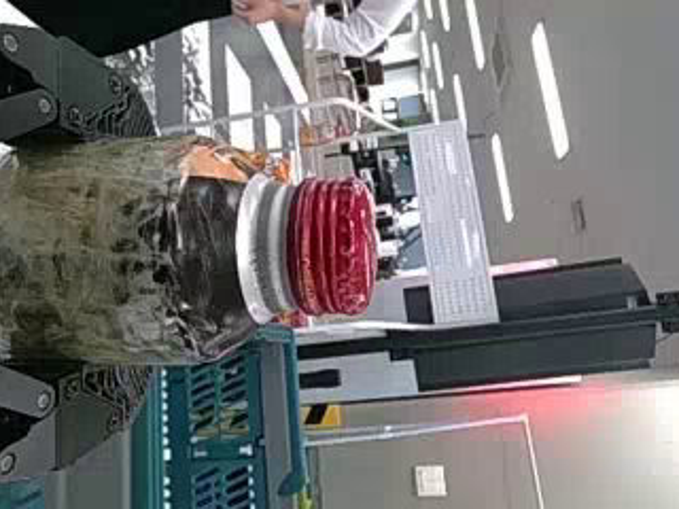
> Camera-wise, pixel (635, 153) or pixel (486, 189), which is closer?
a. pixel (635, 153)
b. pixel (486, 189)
a
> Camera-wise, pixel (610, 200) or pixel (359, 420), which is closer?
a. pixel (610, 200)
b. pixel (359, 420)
b
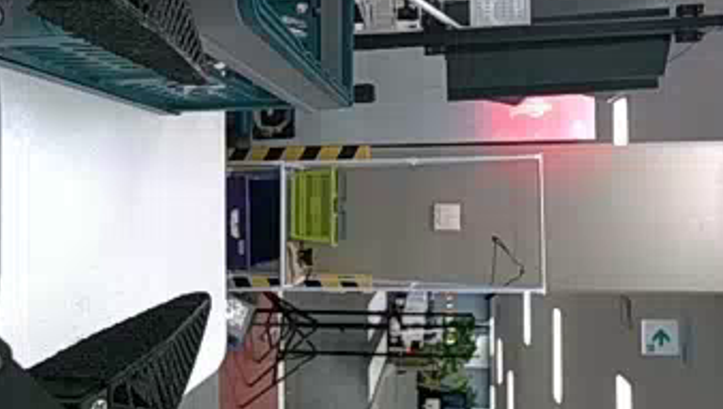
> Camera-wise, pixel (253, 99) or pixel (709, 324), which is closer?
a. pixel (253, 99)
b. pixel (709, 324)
a
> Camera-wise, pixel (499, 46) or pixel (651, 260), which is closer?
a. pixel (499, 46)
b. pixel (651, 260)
a
